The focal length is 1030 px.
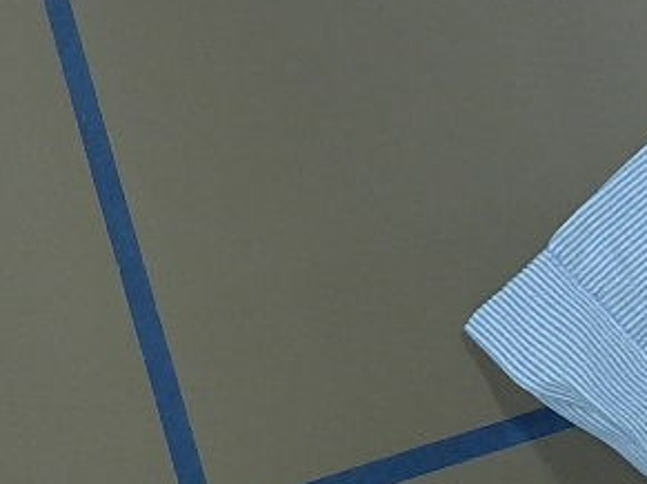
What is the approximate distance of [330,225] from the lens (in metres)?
0.396

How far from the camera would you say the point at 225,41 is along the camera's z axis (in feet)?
1.354

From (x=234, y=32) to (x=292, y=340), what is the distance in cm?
12.6

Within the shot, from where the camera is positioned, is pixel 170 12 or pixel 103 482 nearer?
pixel 103 482

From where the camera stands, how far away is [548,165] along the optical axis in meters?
0.399

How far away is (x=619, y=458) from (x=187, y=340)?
165mm

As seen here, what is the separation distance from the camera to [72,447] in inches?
15.04

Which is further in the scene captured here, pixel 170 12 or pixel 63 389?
pixel 170 12

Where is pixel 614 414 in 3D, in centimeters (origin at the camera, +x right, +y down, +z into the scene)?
(10.2, 6.0, 36.1)

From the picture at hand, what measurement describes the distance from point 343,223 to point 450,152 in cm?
5.0

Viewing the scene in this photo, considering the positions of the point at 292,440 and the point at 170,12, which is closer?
the point at 292,440

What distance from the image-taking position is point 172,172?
0.403 metres

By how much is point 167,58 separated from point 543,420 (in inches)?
7.94

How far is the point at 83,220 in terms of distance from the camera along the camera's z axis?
399mm

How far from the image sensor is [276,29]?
41.3cm

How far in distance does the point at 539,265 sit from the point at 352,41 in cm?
11.5

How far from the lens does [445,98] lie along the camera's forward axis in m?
0.405

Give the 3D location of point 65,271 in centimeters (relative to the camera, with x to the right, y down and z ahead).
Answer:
(-9.9, 1.2, 39.6)

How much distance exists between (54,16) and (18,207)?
80 mm

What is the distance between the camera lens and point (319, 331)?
0.388 meters

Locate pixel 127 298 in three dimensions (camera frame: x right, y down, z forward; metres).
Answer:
(-0.074, 0.022, 0.393)
